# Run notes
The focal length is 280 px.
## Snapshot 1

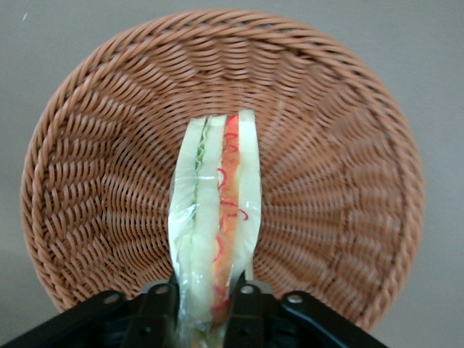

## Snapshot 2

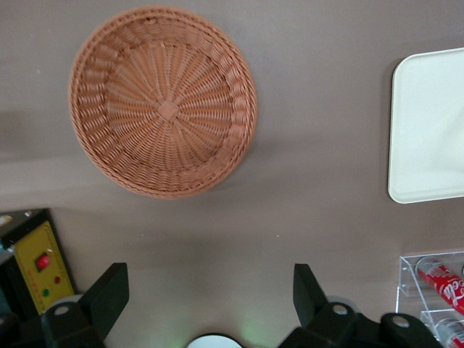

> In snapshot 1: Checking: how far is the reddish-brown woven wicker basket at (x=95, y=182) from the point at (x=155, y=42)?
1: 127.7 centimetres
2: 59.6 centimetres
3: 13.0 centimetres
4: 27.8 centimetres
3
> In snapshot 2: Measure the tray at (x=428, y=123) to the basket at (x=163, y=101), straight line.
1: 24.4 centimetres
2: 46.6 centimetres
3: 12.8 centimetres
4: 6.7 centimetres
2
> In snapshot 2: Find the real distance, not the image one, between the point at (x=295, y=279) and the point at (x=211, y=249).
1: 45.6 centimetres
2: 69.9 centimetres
1
